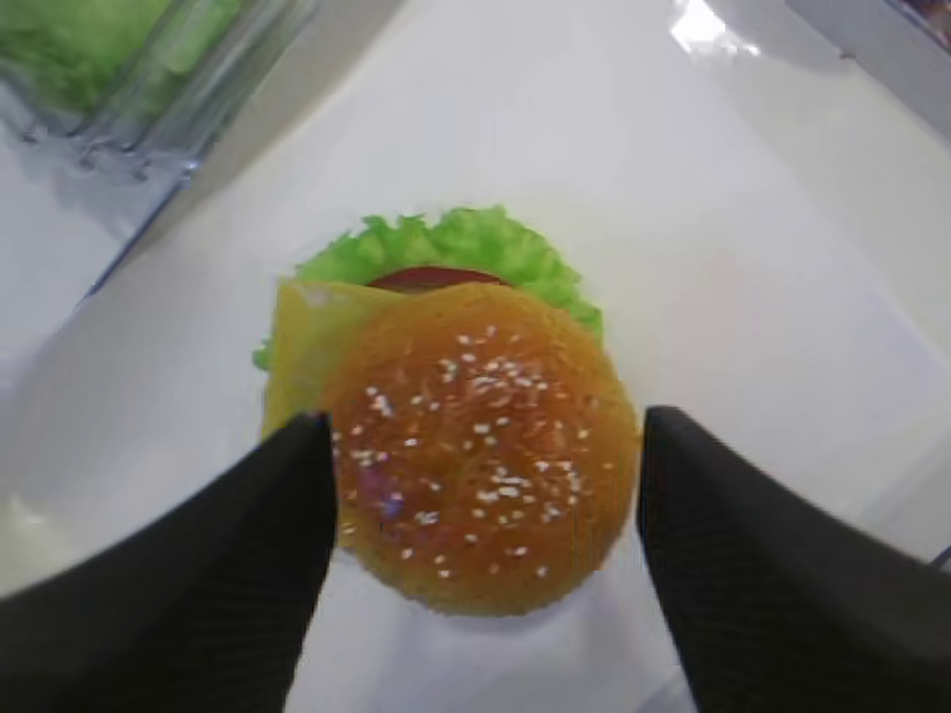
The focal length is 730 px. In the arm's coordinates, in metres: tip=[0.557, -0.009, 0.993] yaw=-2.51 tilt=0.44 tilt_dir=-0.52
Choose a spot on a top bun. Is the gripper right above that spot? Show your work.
Top bun: at (486, 437)
Where the gripper would land: (522, 442)
Gap right in the picture ≈ -0.009 m
Gap up in the picture ≈ 0.001 m
Picture right, in the arm's axes = (cos(yaw), sin(yaw)) = (cos(-2.51), sin(-2.51)) = (-0.807, -0.590)
Picture up, in the arm's axes = (-sin(yaw), cos(yaw)) = (0.590, -0.807)
Move = gap right × picture right + gap up × picture up = -0.009 × (-0.807, -0.590) + 0.001 × (0.590, -0.807) = (0.008, 0.005) m
Goal = tip + move = (0.557, -0.009) + (0.008, 0.005) = (0.565, -0.004) m
Distance to move = √(0.008² + 0.005²) = 0.009 m
Lined up (within 0.02 m)? 0.009 < 0.02, so yes
